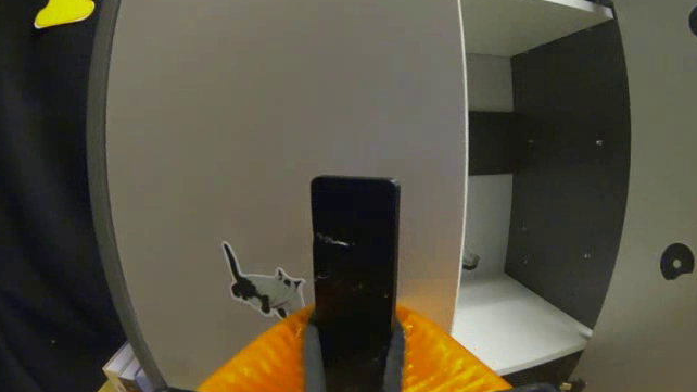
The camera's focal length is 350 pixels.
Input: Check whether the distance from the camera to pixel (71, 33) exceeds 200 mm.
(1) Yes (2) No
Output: (1) Yes
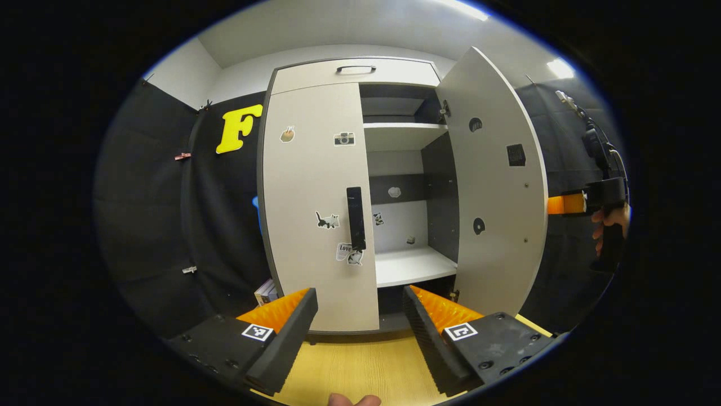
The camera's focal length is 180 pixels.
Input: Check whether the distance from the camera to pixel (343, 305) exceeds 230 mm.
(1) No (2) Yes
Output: (2) Yes
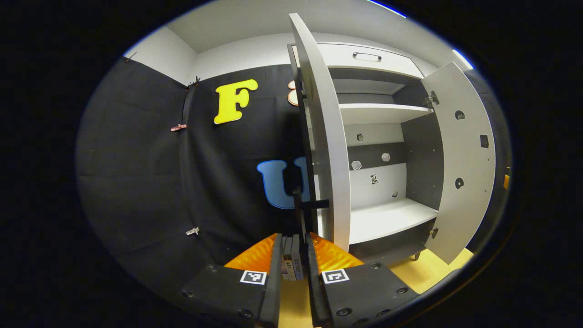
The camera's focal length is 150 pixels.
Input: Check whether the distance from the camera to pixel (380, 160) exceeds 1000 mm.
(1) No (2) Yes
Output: (1) No
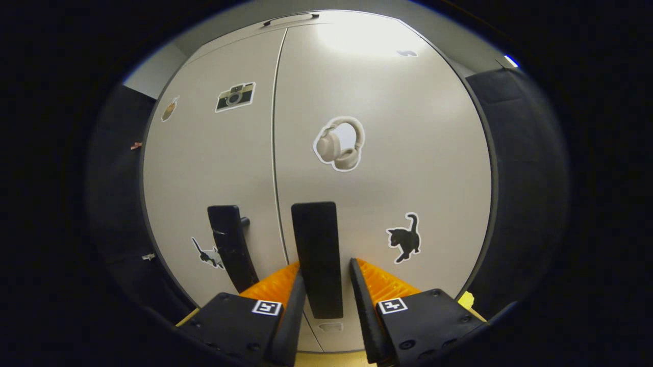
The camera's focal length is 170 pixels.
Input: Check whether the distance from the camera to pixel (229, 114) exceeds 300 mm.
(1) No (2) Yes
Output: (1) No
